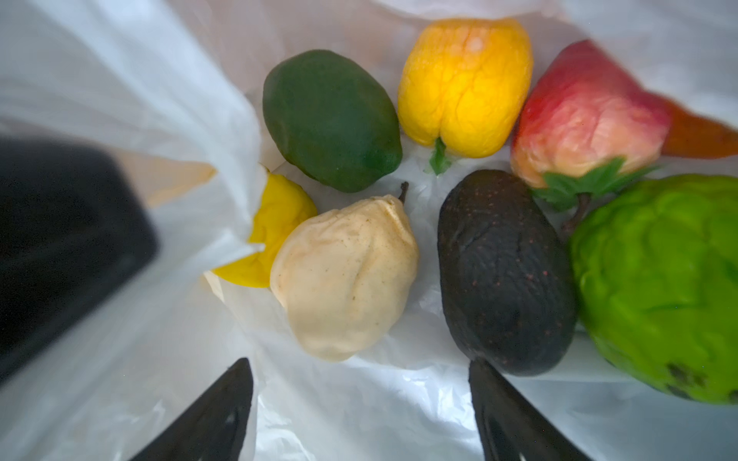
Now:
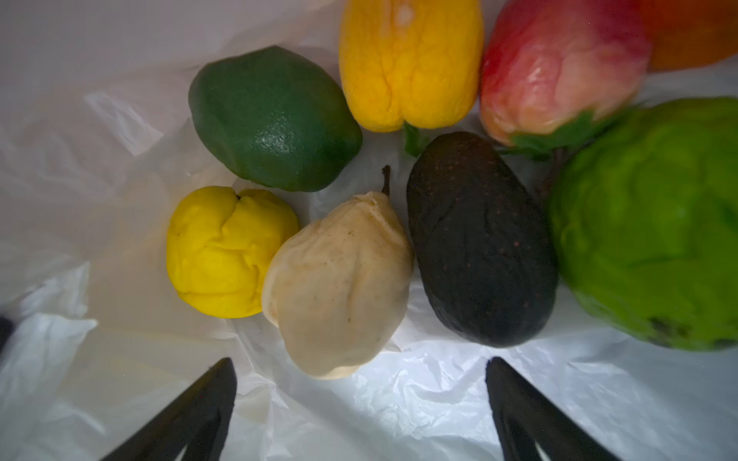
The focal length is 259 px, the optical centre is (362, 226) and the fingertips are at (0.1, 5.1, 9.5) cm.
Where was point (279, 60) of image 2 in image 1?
[351, 71]
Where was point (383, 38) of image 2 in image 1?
[452, 55]
